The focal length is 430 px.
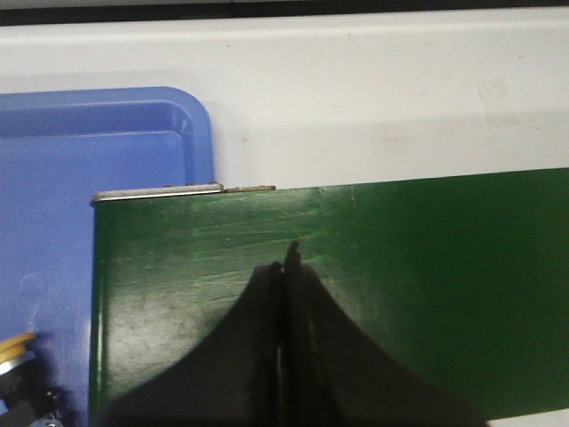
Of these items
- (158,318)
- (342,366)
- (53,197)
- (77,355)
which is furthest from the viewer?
(53,197)

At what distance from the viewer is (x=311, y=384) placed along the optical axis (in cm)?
7.1

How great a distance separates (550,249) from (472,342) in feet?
0.272

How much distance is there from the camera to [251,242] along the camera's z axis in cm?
26.6

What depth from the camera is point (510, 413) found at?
254 mm

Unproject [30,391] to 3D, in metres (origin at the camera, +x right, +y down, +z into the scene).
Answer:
(-0.155, 0.121, 0.268)

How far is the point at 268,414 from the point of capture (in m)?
0.063

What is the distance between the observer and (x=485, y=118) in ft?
1.273

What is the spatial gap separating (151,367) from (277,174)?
173 mm

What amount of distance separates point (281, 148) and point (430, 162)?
128 millimetres

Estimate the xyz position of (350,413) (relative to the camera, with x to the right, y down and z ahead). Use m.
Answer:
(0.008, 0.028, 0.057)

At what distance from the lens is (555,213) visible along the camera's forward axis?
0.292 metres

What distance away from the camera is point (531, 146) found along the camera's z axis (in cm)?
38.5

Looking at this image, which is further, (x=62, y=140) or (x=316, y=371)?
(x=62, y=140)

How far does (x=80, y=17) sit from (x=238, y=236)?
0.259 meters

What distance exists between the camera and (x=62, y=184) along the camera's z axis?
330 millimetres

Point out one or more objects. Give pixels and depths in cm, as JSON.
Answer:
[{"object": "blue tray", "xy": [108, 143], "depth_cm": 34.4}, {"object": "green belt", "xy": [400, 268], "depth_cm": 27.1}, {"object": "button", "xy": [16, 351], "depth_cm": 27.1}]

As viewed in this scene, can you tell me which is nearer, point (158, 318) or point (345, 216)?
point (158, 318)
